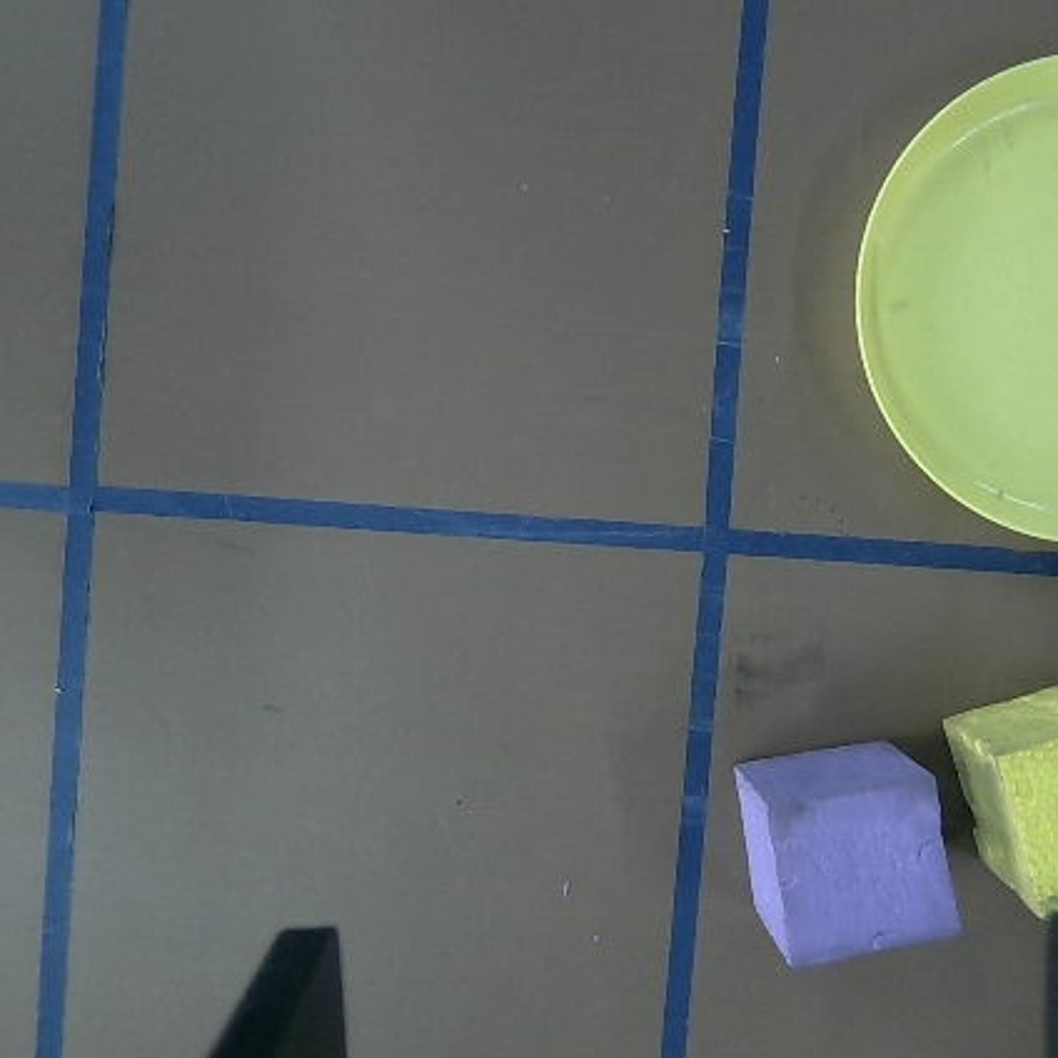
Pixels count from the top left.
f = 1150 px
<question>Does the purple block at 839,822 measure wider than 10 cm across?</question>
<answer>No.</answer>
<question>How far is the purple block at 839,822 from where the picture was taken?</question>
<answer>Roughly 39.7 cm from the viewpoint.</answer>
